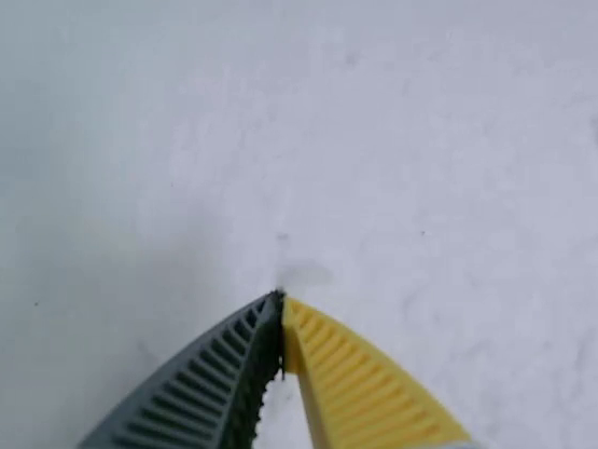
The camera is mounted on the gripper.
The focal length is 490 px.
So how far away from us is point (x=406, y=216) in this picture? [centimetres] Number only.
19.0

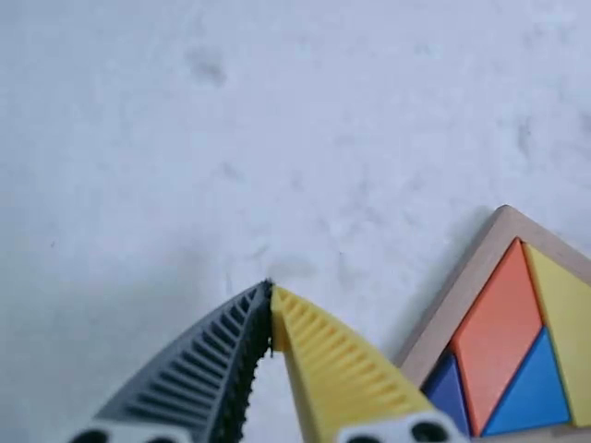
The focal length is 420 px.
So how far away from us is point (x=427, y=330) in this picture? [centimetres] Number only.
15.4

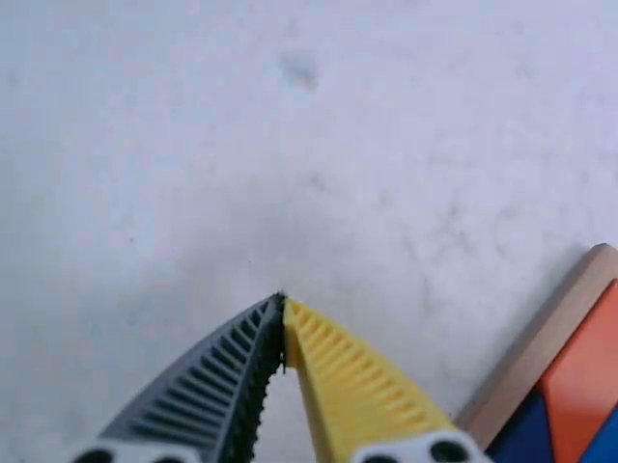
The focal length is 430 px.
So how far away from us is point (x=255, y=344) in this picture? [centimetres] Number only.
10.3

